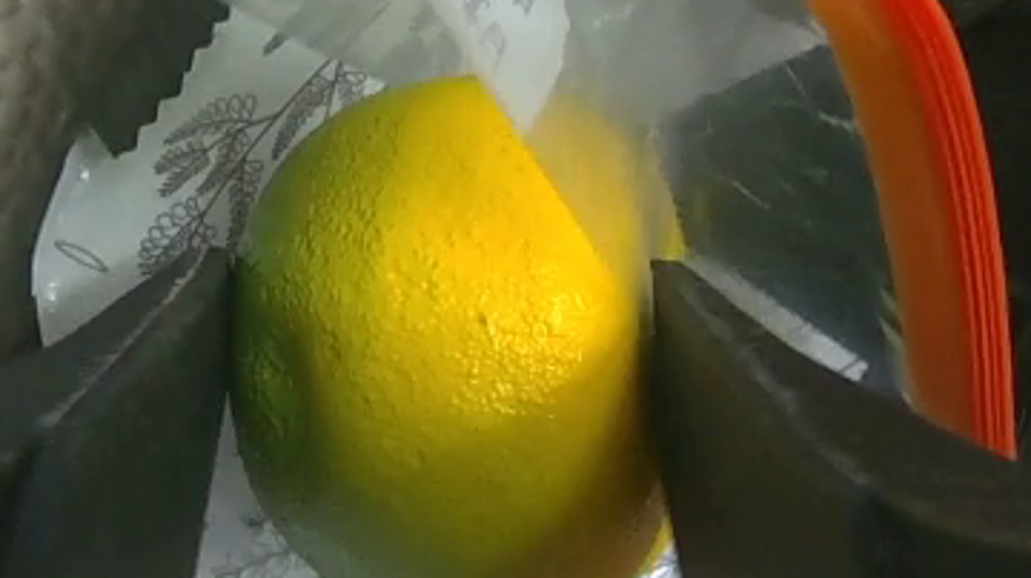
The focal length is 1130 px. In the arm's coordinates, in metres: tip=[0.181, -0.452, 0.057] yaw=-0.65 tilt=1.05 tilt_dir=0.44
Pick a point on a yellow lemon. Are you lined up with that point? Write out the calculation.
Yellow lemon: at (445, 347)
Where the gripper would land if lowered straight down: (434, 286)
Error right in the picture ~ -0.014 m
Error up in the picture ~ -0.004 m
Picture right, in the arm's axes = (cos(yaw), sin(yaw)) = (cos(-0.65), sin(-0.65)) = (0.796, -0.605)
Picture up, in the arm's axes = (-sin(yaw), cos(yaw)) = (0.605, 0.796)
Move = error right * picture right + error up * picture up = -0.014 * (0.796, -0.605) + (-0.004) * (0.605, 0.796) = (-0.014, 0.005) m
Target = tip + move = (0.181, -0.452) + (-0.014, 0.005) = (0.167, -0.447) m
Length of the move = sqrt((-0.014)**2 + 0.005**2) = 0.015 m
Lined up (within 0.02 m)? 0.015 < 0.02, so yes
